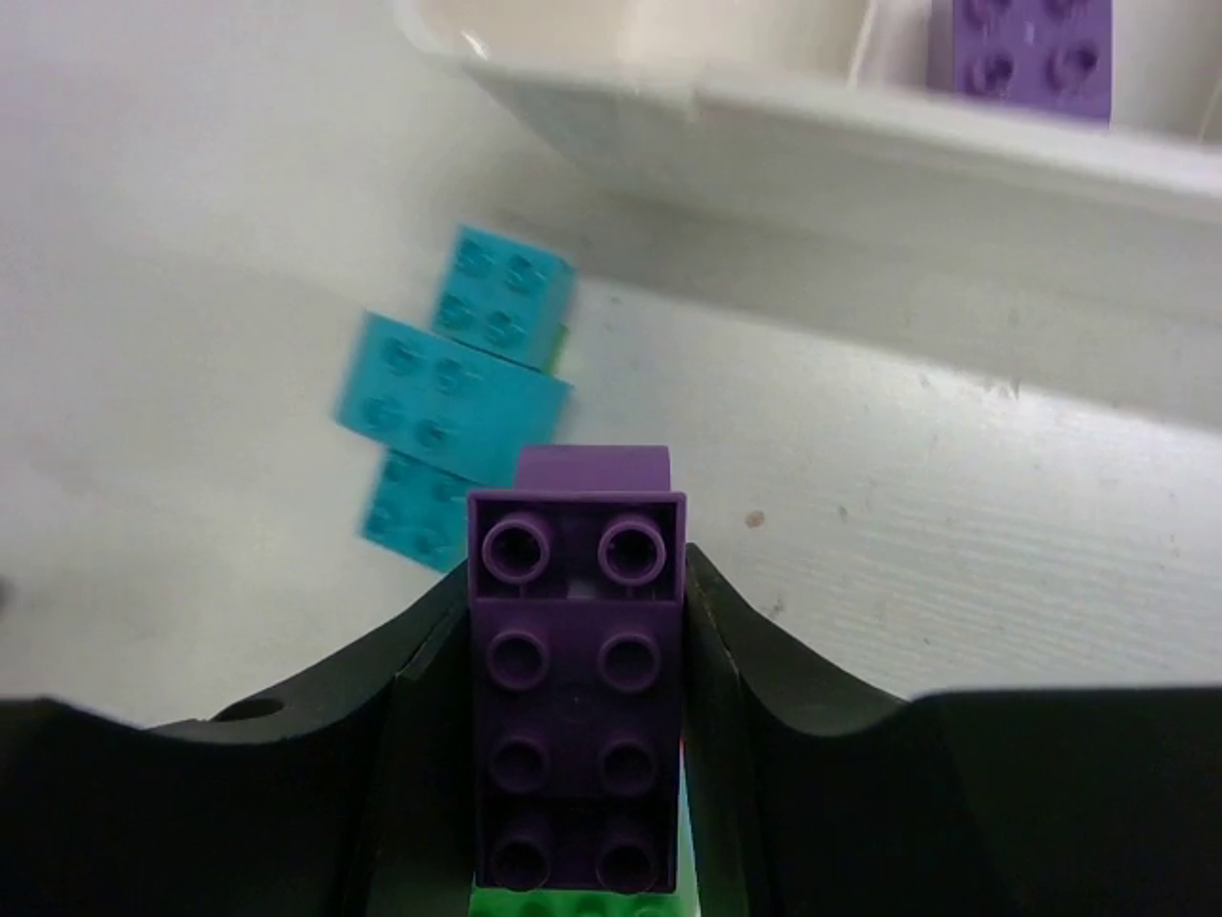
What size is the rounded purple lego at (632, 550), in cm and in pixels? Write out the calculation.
Actual size ≈ 1.0 cm
Edge pixels: (632, 514), (632, 585)
Size in the image = 585 - 514 = 71 px
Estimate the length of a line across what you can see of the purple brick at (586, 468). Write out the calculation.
Actual size ≈ 2.6 cm
Edge pixels: (518, 468), (669, 468)
Size in the image = 669 - 518 = 151 px
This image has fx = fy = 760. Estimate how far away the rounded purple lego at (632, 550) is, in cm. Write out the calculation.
Depth = focal length · actual size / size in the image = 760 · 1.0 / 71 = 10.7 cm
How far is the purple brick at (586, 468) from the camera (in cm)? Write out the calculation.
Depth = focal length · actual size / size in the image = 760 · 2.6 / 151 = 13.1 cm
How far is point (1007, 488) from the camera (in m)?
0.204
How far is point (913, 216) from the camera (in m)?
0.171
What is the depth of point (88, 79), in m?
0.278
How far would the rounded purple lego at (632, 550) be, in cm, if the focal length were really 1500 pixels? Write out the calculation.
Depth = focal length · actual size / size in the image = 1500 · 1.0 / 71 = 21.1 cm
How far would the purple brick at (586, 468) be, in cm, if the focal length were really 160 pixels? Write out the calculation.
Depth = focal length · actual size / size in the image = 160 · 2.6 / 151 = 2.8 cm
